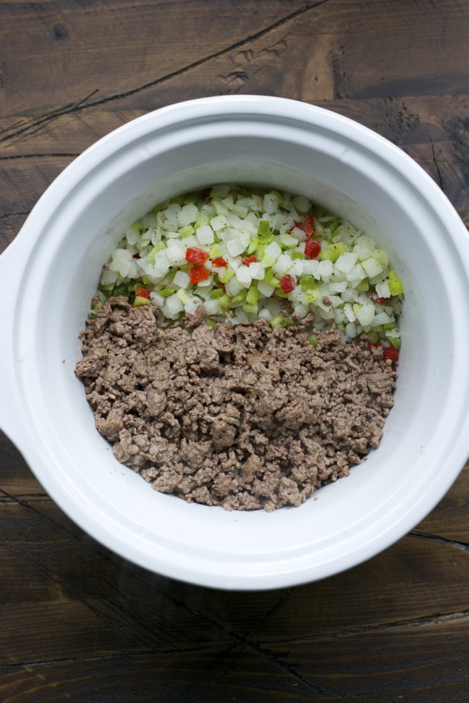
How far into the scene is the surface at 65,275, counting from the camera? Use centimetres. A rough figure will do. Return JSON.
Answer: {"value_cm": 40}
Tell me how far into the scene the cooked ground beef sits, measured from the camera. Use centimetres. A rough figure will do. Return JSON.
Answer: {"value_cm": 41}
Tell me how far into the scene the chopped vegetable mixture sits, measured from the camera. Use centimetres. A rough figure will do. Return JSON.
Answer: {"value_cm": 43}
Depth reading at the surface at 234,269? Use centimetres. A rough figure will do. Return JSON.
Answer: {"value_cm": 43}
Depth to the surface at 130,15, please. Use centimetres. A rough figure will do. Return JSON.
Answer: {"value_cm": 47}
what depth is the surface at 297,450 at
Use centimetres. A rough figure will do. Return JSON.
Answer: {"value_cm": 41}
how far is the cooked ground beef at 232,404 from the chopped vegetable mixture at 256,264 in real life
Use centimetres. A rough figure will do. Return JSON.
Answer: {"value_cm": 8}
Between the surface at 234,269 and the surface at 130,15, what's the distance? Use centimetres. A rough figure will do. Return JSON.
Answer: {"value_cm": 18}
